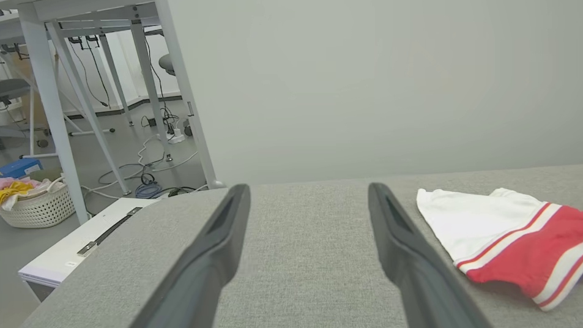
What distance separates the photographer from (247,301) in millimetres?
275

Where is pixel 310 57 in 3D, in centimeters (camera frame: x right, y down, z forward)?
(3.8, -21.8, 61.4)

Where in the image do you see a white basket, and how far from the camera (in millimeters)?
(37, 205), 1108 millimeters

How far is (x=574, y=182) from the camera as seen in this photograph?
379 mm

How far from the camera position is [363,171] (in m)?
0.713

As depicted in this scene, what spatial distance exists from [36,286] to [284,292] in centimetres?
73.3

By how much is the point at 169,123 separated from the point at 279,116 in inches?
66.63

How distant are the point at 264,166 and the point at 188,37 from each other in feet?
1.083

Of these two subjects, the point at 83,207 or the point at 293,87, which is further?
the point at 83,207

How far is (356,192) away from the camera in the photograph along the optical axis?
0.427 metres

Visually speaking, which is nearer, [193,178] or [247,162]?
[247,162]

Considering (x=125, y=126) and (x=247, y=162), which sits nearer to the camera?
(x=247, y=162)

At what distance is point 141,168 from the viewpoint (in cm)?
159.5

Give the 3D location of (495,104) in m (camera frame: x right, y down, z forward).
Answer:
(0.417, -0.123, 0.602)

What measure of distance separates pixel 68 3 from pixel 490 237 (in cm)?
106.4

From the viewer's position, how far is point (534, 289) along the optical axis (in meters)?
0.217

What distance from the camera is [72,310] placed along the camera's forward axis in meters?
0.305

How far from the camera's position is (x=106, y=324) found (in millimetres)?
278
